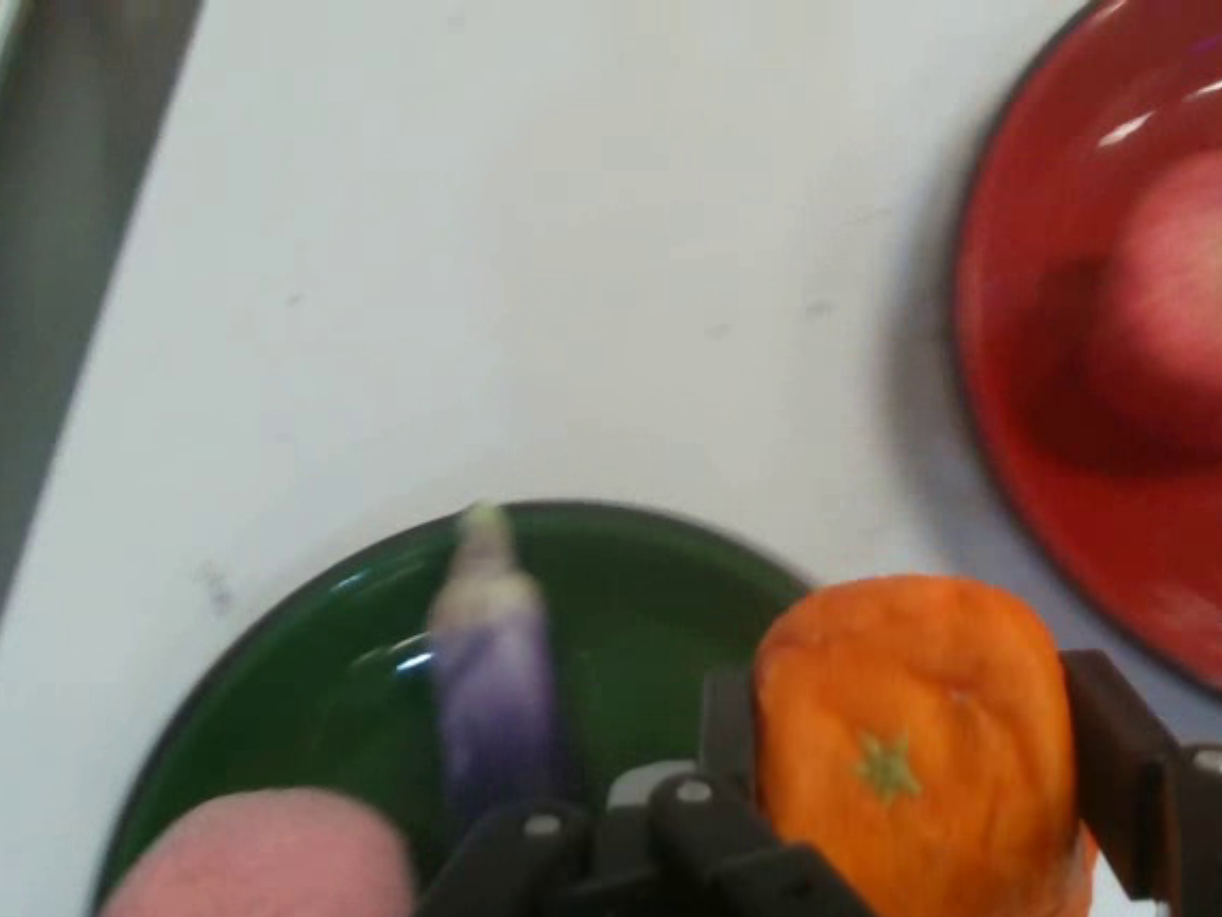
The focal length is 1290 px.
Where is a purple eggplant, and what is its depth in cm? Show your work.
Position in the image: (493, 679)
Endpoints: (432, 671), (550, 656)
Size in the image = √((550 − 432)² + (671 − 656)²) = 119 px
Physical size ≈ 3.0 cm
Distance from the camera = focal length × physical size / size in the image = 1290 × 3.0 / 119 = 32.5 cm
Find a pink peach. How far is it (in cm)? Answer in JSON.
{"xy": [248, 907], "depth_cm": 29.0}
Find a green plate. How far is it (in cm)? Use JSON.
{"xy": [649, 587], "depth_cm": 35.0}
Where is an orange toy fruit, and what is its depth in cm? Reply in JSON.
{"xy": [920, 751], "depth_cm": 16.0}
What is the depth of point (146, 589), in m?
0.371
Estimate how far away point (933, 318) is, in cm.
37.8
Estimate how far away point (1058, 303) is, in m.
0.374
